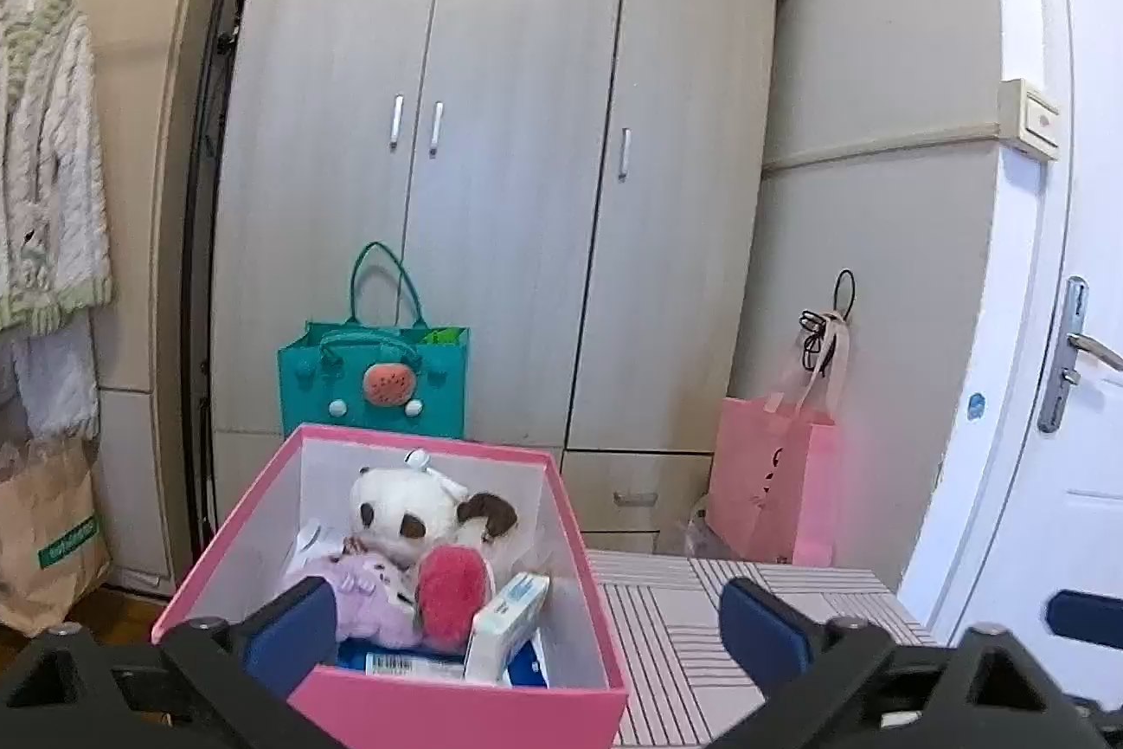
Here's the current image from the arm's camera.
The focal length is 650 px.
Before the grasp: does the red-pink fuzzy ball fit within a 20mm grip aperture? Answer yes or no.

no

Distance from the purple plush near (373,593) to the red-pink fuzzy ball near (454,589) (mm)?

51mm

Looking at this photo, what's the depth of the pink box (mm)?

242mm

What is the longest dimension of the red-pink fuzzy ball (mm)?

67mm

